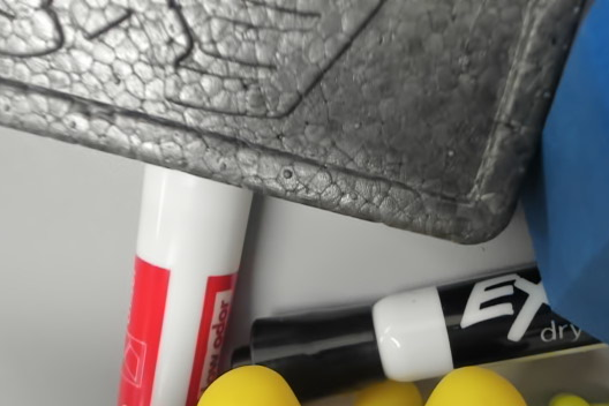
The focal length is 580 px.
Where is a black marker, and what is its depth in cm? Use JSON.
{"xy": [416, 335], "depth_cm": 10.4}
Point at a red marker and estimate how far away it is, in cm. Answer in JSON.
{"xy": [193, 222], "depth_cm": 9.7}
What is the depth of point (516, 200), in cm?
8.7
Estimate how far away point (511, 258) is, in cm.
11.5
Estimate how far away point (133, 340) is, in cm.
10.5
